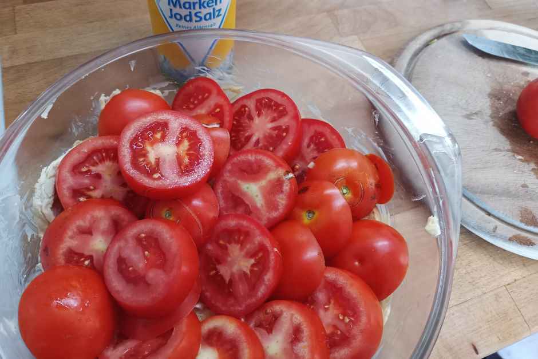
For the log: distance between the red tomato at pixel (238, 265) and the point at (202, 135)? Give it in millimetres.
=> ~88 millimetres
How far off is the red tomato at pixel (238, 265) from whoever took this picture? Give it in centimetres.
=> About 43.7 centimetres.
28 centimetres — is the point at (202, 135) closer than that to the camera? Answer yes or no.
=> No
